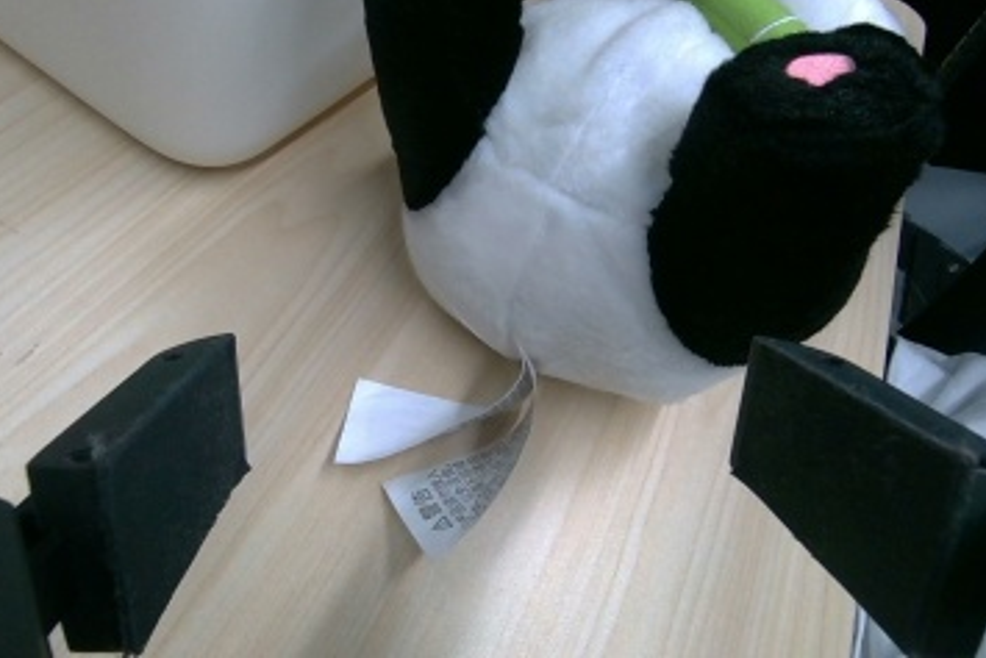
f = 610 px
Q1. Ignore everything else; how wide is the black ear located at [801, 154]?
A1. 4.6 centimeters

